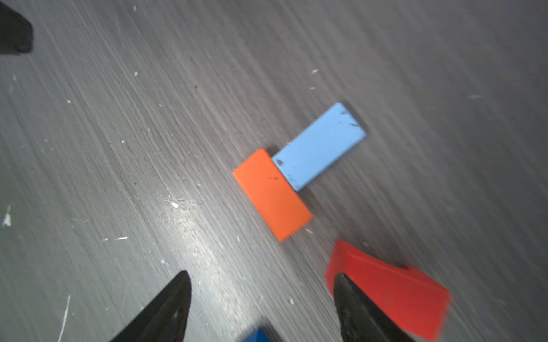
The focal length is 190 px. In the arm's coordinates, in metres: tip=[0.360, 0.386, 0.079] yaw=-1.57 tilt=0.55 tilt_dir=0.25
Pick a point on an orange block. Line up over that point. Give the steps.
Orange block: pixel (282, 209)
Where the gripper would land: (273, 245)
Error right in the image ≈ 0.008 m
Error up in the image ≈ 0.028 m
Image right, in the arm's axes = (cos(yaw), sin(yaw)) = (cos(-1.57), sin(-1.57)) = (0.001, -1.000)
Image up, in the arm's axes = (-sin(yaw), cos(yaw)) = (1.000, 0.001)
Move = error right · image right + error up · image up = 0.008 · (0.001, -1.000) + 0.028 · (1.000, 0.001) = (0.028, -0.008) m
Goal = tip + move = (0.360, 0.386) + (0.028, -0.008) = (0.388, 0.378) m
Distance to move = √(0.028² + (-0.008)²) = 0.029 m
Lined up before moving (within 0.02 m)? 0.029 ≥ 0.02, so no
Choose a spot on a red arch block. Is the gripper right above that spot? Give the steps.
Red arch block: pixel (411, 298)
Where the gripper would land: (273, 245)
Error right in the image ≈ 0.082 m
Error up in the image ≈ -0.017 m
Image right, in the arm's axes = (cos(yaw), sin(yaw)) = (cos(-1.57), sin(-1.57)) = (0.001, -1.000)
Image up, in the arm's axes = (-sin(yaw), cos(yaw)) = (1.000, 0.001)
Move = error right · image right + error up · image up = 0.082 · (0.001, -1.000) + (-0.017) · (1.000, 0.001) = (-0.017, -0.082) m
Goal = tip + move = (0.360, 0.386) + (-0.017, -0.082) = (0.343, 0.304) m
Distance to move = √((-0.017)² + (-0.082)²) = 0.084 m
Lined up (within 0.02 m)? 0.084 ≥ 0.02, so no
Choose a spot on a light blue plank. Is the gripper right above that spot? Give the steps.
Light blue plank: pixel (335, 132)
Where the gripper would land: (273, 245)
Error right in the image ≈ 0.045 m
Error up in the image ≈ 0.078 m
Image right, in the arm's axes = (cos(yaw), sin(yaw)) = (cos(-1.57), sin(-1.57)) = (0.001, -1.000)
Image up, in the arm's axes = (-sin(yaw), cos(yaw)) = (1.000, 0.001)
Move = error right · image right + error up · image up = 0.045 · (0.001, -1.000) + 0.078 · (1.000, 0.001) = (0.078, -0.045) m
Goal = tip + move = (0.360, 0.386) + (0.078, -0.045) = (0.438, 0.341) m
Distance to move = √(0.078² + (-0.045)²) = 0.090 m
Lined up (within 0.02 m)? 0.090 ≥ 0.02, so no
